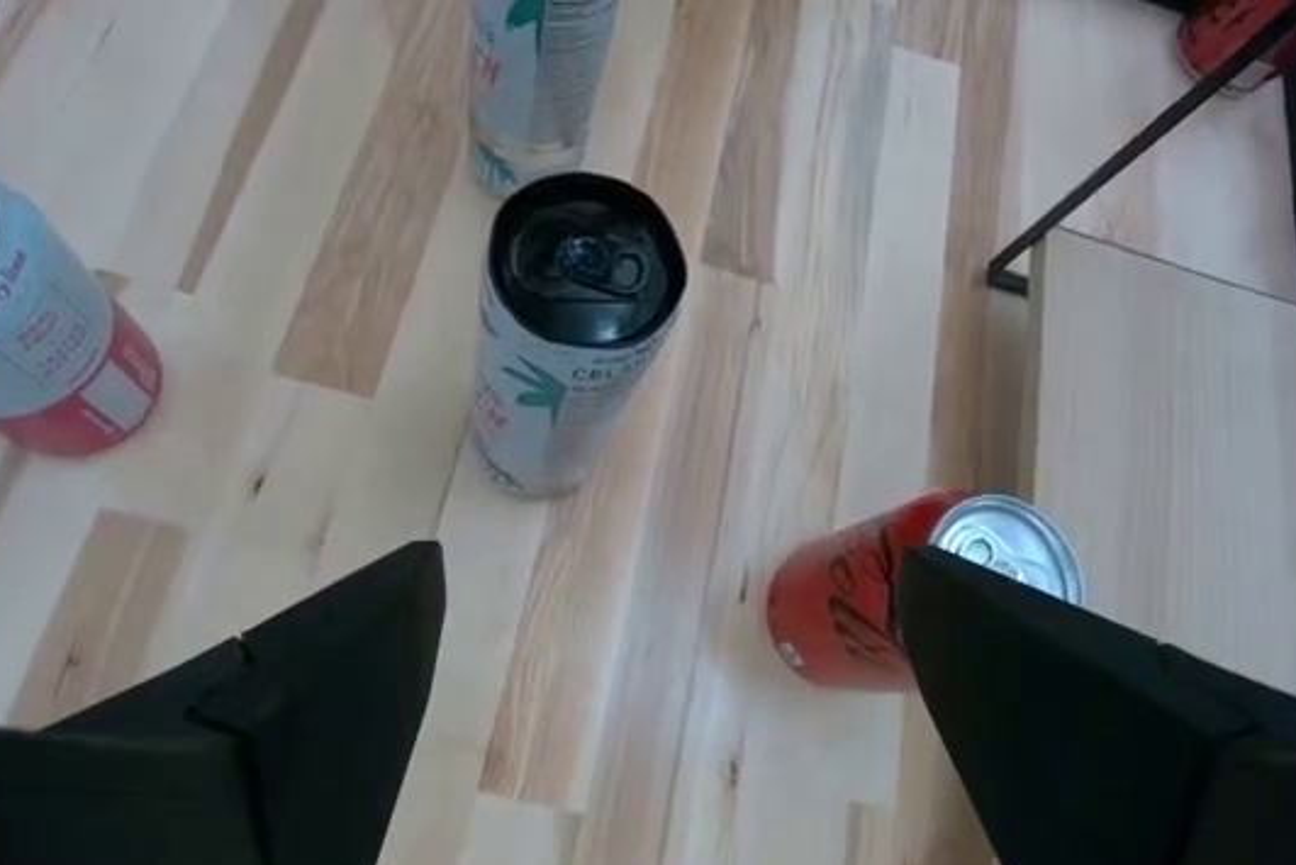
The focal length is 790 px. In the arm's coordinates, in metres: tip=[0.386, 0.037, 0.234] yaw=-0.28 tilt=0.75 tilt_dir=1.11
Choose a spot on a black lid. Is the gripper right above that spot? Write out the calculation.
Black lid: pixel (588, 276)
Where the gripper would land: (532, 695)
Error right in the picture ≈ -0.002 m
Error up in the picture ≈ 0.096 m
Picture right, in the arm's axes = (cos(yaw), sin(yaw)) = (cos(-0.28), sin(-0.28)) = (0.961, -0.276)
Picture up, in the arm's axes = (-sin(yaw), cos(yaw)) = (0.276, 0.961)
Move = error right × picture right + error up × picture up = -0.002 × (0.961, -0.276) + 0.096 × (0.276, 0.961) = (0.025, 0.093) m
Target = tip + move = (0.386, 0.037) + (0.025, 0.093) = (0.411, 0.130) m
Distance to move = √(0.025² + 0.093²) = 0.096 m
Lined up (within 0.02 m)? 0.096 ≥ 0.02, so no
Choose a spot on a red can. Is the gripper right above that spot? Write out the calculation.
Red can: pixel (831, 622)
Where the gripper would land: (532, 695)
Error right in the picture ≈ 0.102 m
Error up in the picture ≈ 0.022 m
Picture right, in the arm's axes = (cos(yaw), sin(yaw)) = (cos(-0.28), sin(-0.28)) = (0.961, -0.276)
Picture up, in the arm's axes = (-sin(yaw), cos(yaw)) = (0.276, 0.961)
Move = error right × picture right + error up × picture up = 0.102 × (0.961, -0.276) + 0.022 × (0.276, 0.961) = (0.104, -0.007) m
Target = tip + move = (0.386, 0.037) + (0.104, -0.007) = (0.490, 0.030) m
Distance to move = √(0.104² + (-0.007)²) = 0.104 m
Lined up (within 0.02 m)? 0.104 ≥ 0.02, so no
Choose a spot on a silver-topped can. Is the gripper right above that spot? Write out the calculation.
Silver-topped can: pixel (539, 37)
Where the gripper would land: (532, 695)
Error right in the picture ≈ -0.016 m
Error up in the picture ≈ 0.225 m
Picture right, in the arm's axes = (cos(yaw), sin(yaw)) = (cos(-0.28), sin(-0.28)) = (0.961, -0.276)
Picture up, in the arm's axes = (-sin(yaw), cos(yaw)) = (0.276, 0.961)
Move = error right × picture right + error up × picture up = -0.016 × (0.961, -0.276) + 0.225 × (0.276, 0.961) = (0.047, 0.221) m
Target = tip + move = (0.386, 0.037) + (0.047, 0.221) = (0.433, 0.258) m
Distance to move = √(0.047² + 0.221²) = 0.226 m
Lined up (within 0.02 m)? 0.226 ≥ 0.02, so no
